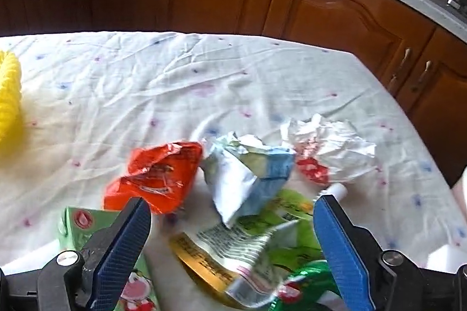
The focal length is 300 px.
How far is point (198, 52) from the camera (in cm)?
37.4
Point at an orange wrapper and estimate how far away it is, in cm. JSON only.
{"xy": [153, 176], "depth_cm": 19.7}
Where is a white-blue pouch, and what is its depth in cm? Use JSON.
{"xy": [244, 178], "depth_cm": 19.4}
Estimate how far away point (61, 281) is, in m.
0.062
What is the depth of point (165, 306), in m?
0.168
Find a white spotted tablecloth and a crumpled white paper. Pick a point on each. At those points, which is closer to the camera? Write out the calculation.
White spotted tablecloth: pixel (148, 77), depth: about 32.2 cm
Crumpled white paper: pixel (333, 140), depth: about 23.2 cm
Comparison: 23.2 < 32.2
Answer: crumpled white paper
